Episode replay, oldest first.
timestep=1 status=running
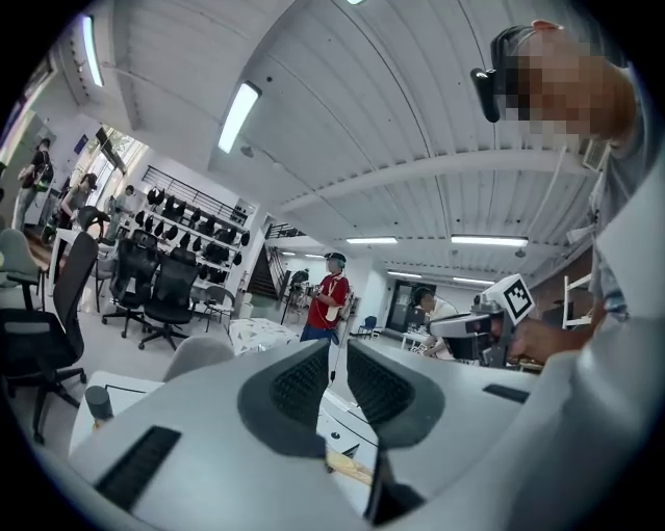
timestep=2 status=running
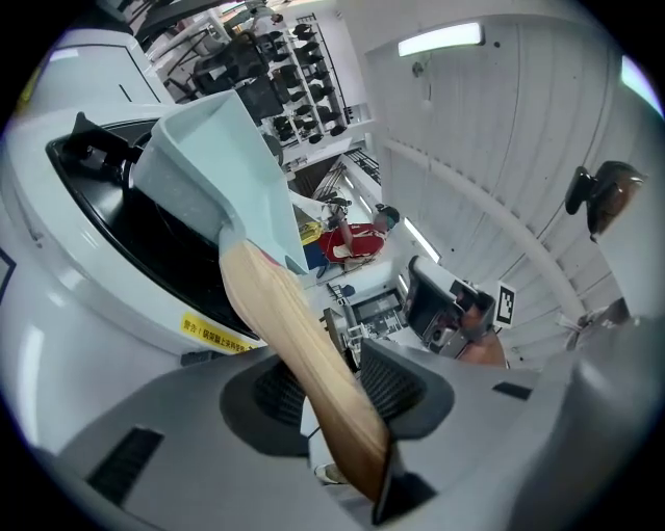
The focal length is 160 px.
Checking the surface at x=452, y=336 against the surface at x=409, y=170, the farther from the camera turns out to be the surface at x=409, y=170.
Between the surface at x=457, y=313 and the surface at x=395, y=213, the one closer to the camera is the surface at x=457, y=313.
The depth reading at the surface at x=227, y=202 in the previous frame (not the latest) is 7.19 meters.
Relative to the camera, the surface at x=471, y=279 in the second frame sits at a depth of 2.19 meters.
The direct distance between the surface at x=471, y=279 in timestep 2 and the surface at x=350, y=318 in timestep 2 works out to 4.48 meters.
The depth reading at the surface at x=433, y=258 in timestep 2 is 2.60 meters.
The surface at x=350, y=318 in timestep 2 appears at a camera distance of 5.89 meters.
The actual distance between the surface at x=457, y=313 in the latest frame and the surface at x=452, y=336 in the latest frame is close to 0.03 meters.
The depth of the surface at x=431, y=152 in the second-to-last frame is 1.32 meters.
